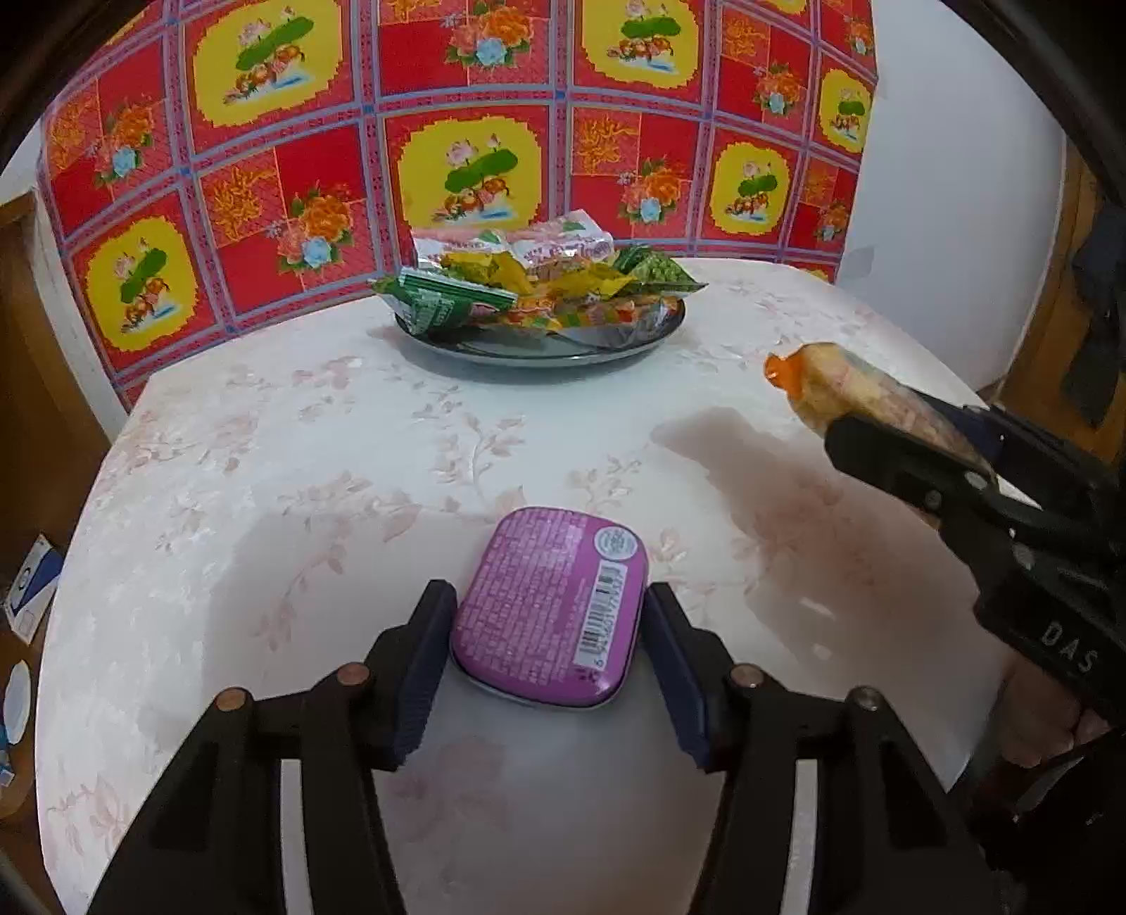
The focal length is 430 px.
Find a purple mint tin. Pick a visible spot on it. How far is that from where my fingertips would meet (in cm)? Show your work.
Where the fingertips would meet: pixel (544, 592), depth ≈ 13.1 cm
Purple mint tin: pixel (545, 623), depth ≈ 10.4 cm
Ahead = object depth - fingertip depth = 10.4 - 13.1 = -2.7 cm
Right of the fingertips ≈ 0.0 cm
Down from the fingertips ≈ 0.1 cm
Straight-line distance = √(ahead² + right² + down²) = √((-2.7)² + 0.0² + 0.1²) = 2.7 cm
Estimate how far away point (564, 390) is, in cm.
20.2
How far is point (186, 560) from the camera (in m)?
0.130
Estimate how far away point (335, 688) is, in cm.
6.9
